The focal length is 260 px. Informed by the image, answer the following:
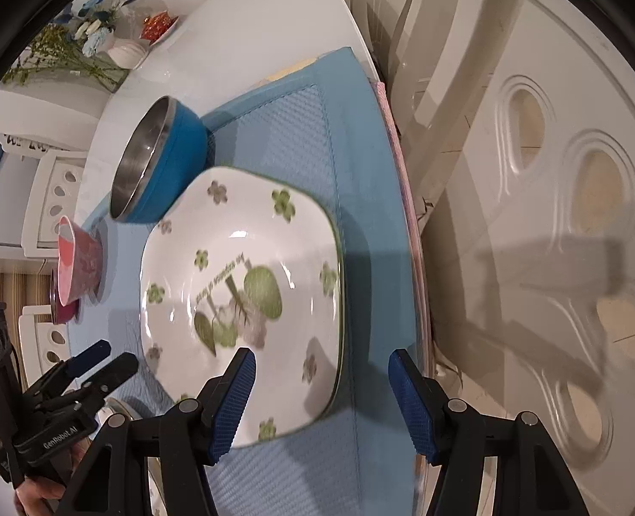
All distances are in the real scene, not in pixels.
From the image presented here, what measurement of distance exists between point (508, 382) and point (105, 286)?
498 millimetres

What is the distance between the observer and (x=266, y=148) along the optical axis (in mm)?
183

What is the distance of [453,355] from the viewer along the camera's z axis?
266 millimetres

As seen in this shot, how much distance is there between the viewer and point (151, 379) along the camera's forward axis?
0.744 ft

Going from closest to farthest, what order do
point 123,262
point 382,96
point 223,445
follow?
point 223,445 < point 382,96 < point 123,262

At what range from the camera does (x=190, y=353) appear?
7.38 inches

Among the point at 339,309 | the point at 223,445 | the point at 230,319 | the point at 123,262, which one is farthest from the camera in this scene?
the point at 123,262

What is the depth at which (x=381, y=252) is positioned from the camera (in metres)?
0.142

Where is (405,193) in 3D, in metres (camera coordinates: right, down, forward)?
(0.050, -0.038, 0.143)

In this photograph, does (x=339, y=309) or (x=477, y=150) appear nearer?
(x=339, y=309)

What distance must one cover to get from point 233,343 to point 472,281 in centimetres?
20.6

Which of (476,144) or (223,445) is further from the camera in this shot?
(476,144)

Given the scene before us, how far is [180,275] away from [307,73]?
0.199 m

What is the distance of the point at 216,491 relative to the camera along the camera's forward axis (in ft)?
0.581

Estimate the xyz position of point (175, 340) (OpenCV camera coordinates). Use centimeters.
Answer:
(-12.1, 6.8, 19.1)

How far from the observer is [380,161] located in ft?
0.478

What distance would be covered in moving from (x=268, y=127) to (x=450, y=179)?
0.162 metres

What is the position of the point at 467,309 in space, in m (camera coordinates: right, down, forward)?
(0.146, 0.047, 0.221)

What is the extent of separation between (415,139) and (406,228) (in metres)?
0.160

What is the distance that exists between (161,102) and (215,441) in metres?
0.254

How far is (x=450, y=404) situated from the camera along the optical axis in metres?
0.068

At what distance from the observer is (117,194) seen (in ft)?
0.652
